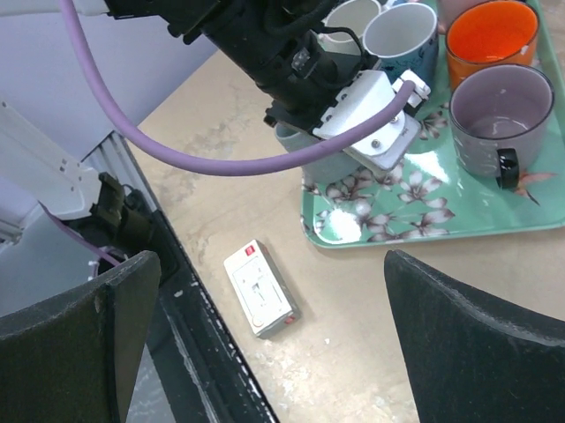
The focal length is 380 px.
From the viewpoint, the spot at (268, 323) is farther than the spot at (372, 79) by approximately 15.8 centimeters.
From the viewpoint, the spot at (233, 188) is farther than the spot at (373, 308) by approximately 16.4 centimeters.
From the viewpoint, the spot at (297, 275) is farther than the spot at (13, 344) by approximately 41.9 centimeters.
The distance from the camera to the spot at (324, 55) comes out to 29.9 centimeters.
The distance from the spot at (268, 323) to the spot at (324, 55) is 28.9 centimeters.
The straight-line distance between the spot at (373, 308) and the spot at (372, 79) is 25.5 centimeters.
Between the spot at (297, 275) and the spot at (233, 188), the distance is 18.5 centimeters.
